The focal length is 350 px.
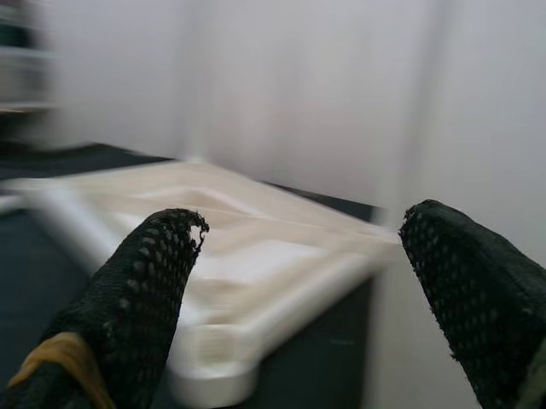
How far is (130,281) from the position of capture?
6.4cm

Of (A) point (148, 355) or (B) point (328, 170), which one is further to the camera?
(B) point (328, 170)

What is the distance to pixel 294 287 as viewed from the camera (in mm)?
337

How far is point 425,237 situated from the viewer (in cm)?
8.6

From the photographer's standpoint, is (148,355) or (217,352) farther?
(217,352)

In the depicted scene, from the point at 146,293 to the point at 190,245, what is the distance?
24 millimetres

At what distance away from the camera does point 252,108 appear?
0.798 meters

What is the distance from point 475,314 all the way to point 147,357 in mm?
65

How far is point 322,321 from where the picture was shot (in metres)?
0.331

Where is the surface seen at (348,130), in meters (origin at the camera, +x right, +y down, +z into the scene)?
(0.163, -0.153, 0.736)

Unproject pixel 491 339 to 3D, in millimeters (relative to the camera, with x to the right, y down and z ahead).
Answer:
(41, 26, 64)

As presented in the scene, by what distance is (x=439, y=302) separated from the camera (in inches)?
3.11

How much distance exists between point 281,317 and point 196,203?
27.2 centimetres

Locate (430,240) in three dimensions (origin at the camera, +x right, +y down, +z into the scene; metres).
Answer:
(0.038, 0.009, 0.083)

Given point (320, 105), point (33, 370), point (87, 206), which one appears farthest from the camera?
point (320, 105)

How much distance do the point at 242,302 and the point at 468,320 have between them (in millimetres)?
257

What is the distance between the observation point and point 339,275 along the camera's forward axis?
364 mm

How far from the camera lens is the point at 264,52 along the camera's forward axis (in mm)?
755

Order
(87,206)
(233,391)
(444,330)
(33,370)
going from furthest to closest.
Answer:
(87,206) → (233,391) → (444,330) → (33,370)

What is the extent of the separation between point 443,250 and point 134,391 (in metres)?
0.070

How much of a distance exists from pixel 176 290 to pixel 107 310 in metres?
0.023

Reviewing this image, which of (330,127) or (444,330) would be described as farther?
(330,127)

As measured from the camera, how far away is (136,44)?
0.834 m
